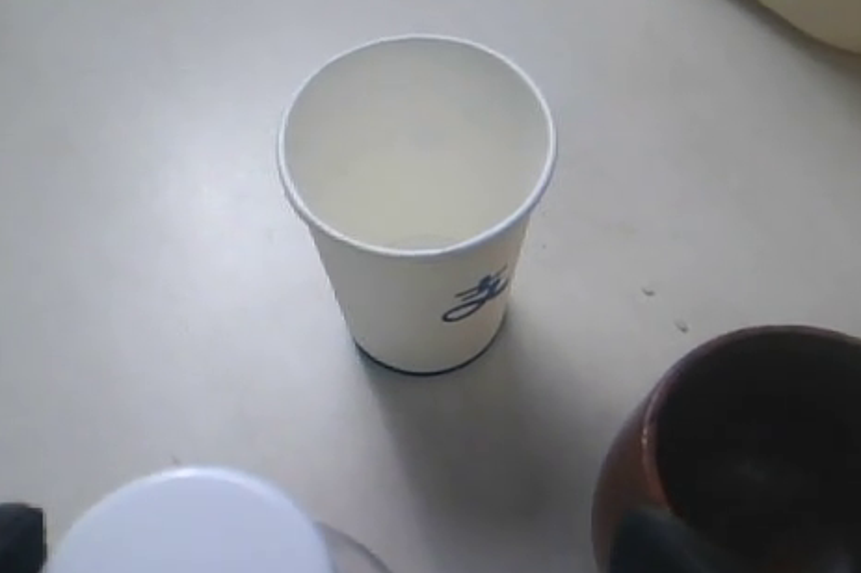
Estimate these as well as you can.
If this photo were printed on thin paper and held up to a light, would the white paper cup near [419, 196] look to the left or right of the wooden cup near [785, 456] when seen from the front? -> left
Suppose the wooden cup near [785, 456] is dragged straight away from the white paper cup near [419, 196]. Which way does it move in the camera's view, right or left? -> right
